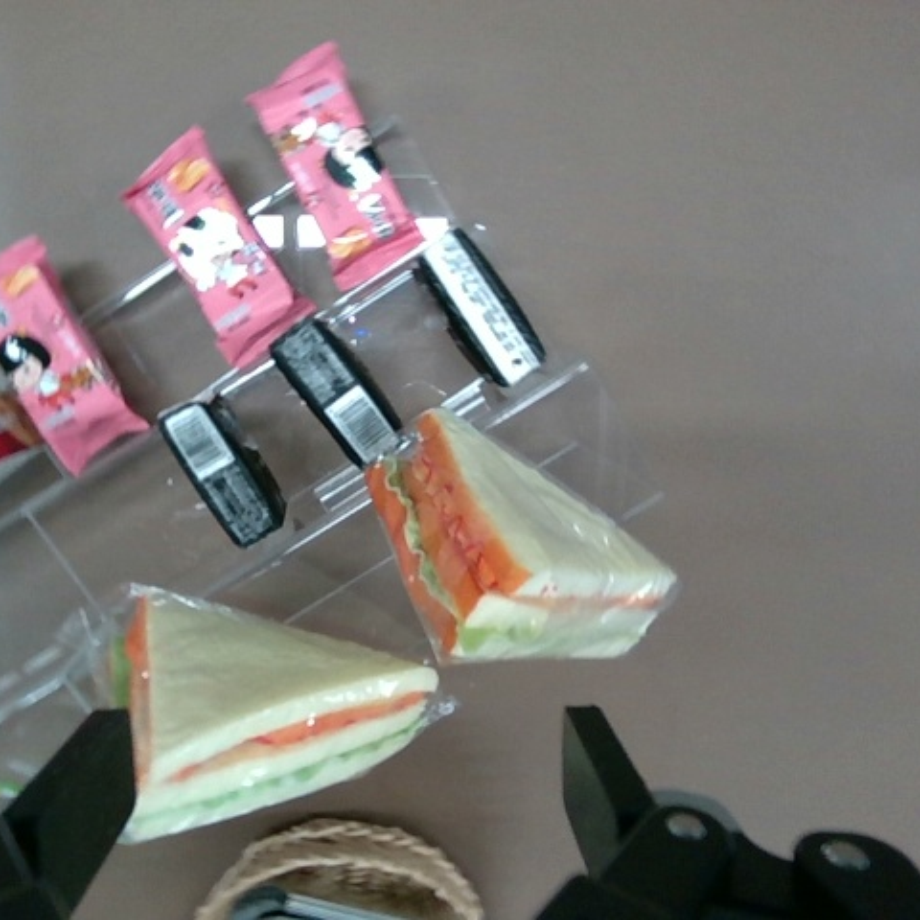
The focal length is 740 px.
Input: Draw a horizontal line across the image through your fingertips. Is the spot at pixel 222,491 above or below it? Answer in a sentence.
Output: The spot at pixel 222,491 appears above the fingertips in the image.
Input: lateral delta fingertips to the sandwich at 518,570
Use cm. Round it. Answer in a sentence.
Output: The arm's lateral step to align the jaws with the sandwich at 518,570 is 5 cm to the right.
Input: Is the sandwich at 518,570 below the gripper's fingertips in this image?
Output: No.
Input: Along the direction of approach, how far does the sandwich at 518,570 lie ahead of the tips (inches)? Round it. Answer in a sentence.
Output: The gripper's remaining advance to be level with the sandwich at 518,570 is 3 in.
